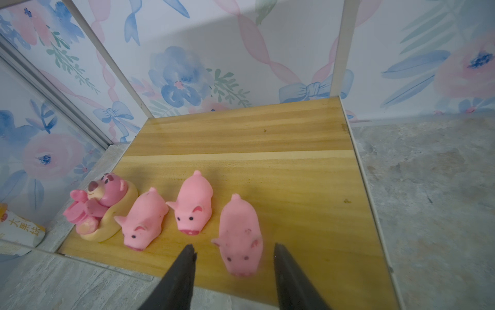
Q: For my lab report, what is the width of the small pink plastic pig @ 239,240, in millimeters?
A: About 31 millimeters.
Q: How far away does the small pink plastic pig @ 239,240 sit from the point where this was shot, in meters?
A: The camera is 0.113 meters from the small pink plastic pig @ 239,240.
